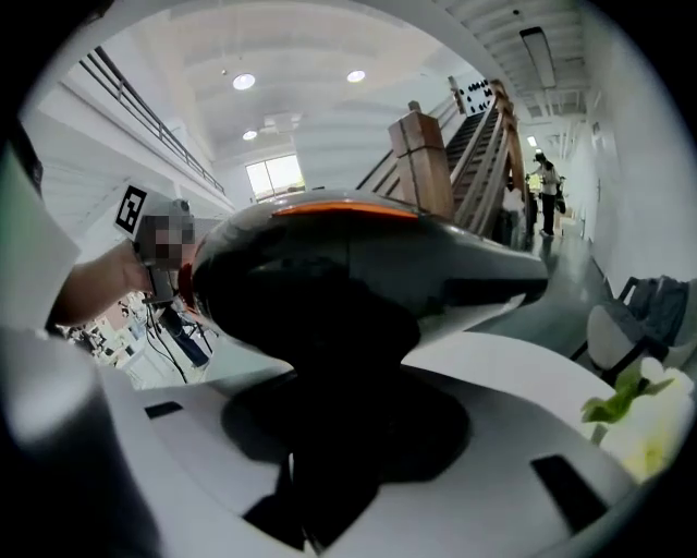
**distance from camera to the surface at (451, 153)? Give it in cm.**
Approx. 209.0 cm.

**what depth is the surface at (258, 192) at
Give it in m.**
Approx. 4.722 m.

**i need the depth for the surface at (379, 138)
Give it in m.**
Approx. 1.875 m.

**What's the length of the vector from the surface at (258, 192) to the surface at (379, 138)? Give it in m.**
Approx. 4.603 m.

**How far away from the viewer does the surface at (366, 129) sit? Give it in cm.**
Approx. 176.1 cm.

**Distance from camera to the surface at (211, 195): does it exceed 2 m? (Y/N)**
Y.

